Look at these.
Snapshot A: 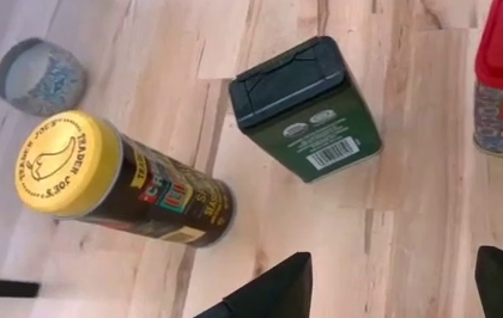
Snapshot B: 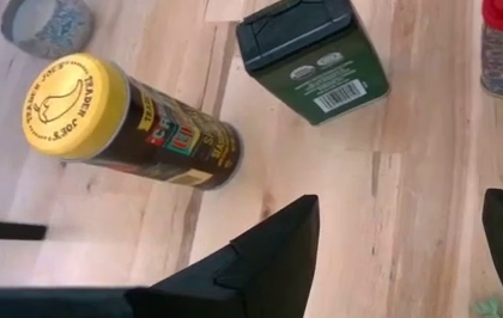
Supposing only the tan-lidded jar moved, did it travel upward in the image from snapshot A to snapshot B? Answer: Yes
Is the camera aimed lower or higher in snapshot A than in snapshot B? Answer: Higher
